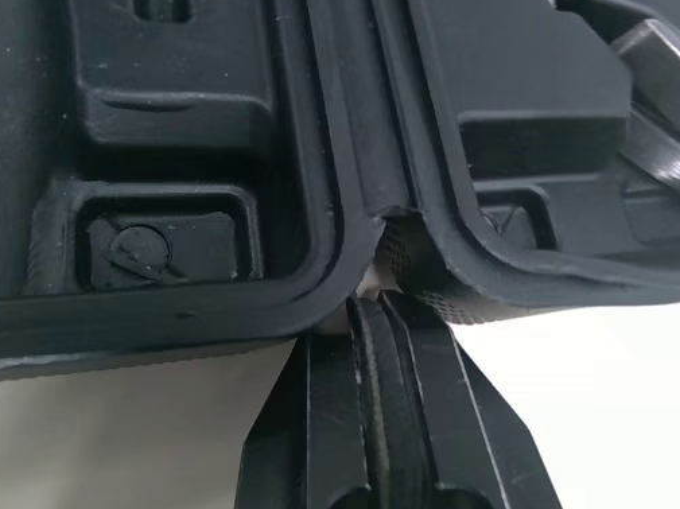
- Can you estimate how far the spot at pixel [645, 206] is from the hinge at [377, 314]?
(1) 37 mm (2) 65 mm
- (2)
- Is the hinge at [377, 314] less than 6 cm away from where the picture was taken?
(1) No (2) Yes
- (1)
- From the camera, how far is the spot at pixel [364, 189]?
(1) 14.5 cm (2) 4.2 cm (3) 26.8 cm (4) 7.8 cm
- (4)
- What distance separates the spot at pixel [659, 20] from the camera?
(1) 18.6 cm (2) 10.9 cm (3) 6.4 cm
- (2)
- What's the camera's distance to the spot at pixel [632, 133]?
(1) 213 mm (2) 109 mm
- (2)
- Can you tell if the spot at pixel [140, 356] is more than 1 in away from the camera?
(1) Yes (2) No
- (1)
